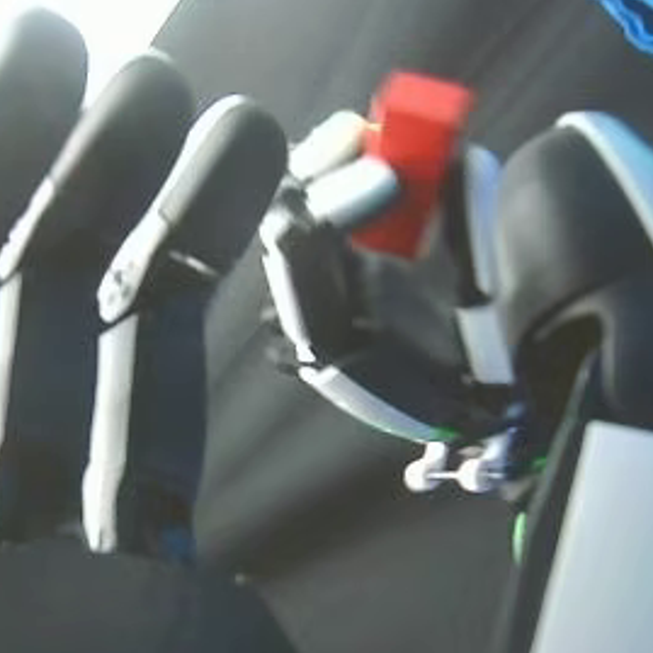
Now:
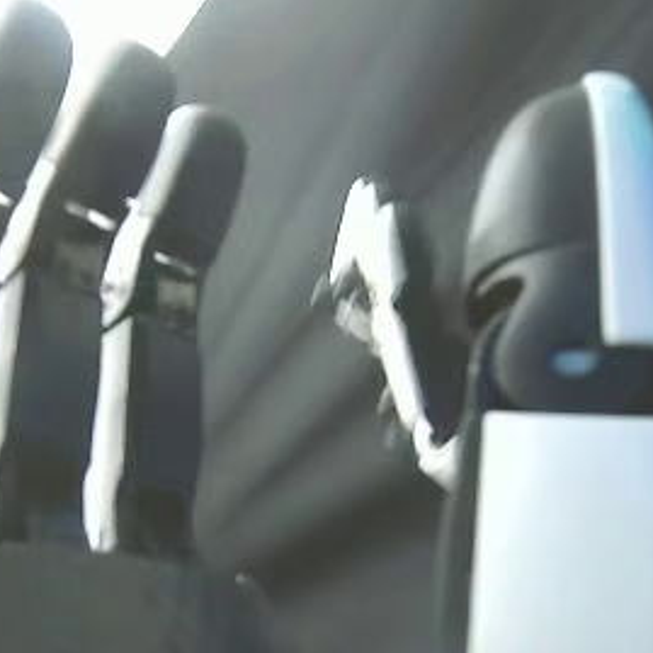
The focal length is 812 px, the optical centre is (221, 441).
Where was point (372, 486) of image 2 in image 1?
[331, 481]
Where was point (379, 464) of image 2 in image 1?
[340, 462]
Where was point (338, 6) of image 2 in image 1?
[293, 27]
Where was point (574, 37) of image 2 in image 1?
[509, 58]
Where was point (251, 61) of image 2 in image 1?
[213, 78]
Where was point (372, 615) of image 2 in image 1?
[332, 601]
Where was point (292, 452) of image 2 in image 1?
[255, 446]
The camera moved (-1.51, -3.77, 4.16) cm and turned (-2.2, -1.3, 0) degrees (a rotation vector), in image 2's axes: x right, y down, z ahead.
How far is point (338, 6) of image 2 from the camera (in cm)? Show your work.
In image 1: (293, 27)
Lens distortion: small
Without the rotation = (293, 27) rotated by (2.2, 1.3, 0) degrees = (313, -14)
Parallax in x = 313 - 338 = -25 px
Pixels from centre = 313 - 221 = 92 px
Depth = (focal length × move right - pixels from centre × move ahead) / parallax = (812 × (-1.51) - 92 × 4.16) / (-25) = (-1226.12 - 382.72) / (-25) = -1608.84 / (-25) = 64.4 cm
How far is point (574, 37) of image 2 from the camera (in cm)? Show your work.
In image 1: (509, 58)
Lens distortion: too large to triangulate
Depth by eye ≈ 65.1 cm
